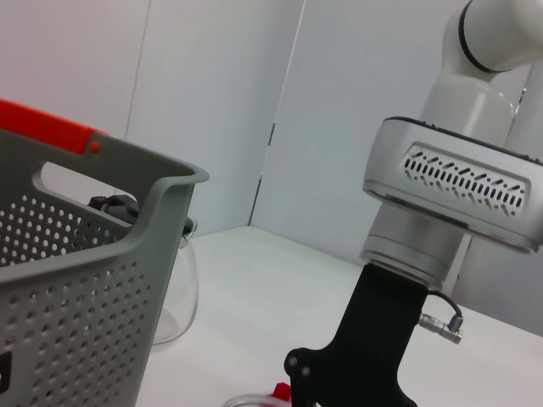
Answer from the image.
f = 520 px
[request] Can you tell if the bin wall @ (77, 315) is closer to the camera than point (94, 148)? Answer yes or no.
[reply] Yes
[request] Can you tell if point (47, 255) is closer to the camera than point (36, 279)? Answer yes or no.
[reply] No
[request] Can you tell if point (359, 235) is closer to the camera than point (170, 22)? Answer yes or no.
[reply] No
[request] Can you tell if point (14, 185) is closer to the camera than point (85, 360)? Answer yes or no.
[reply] No
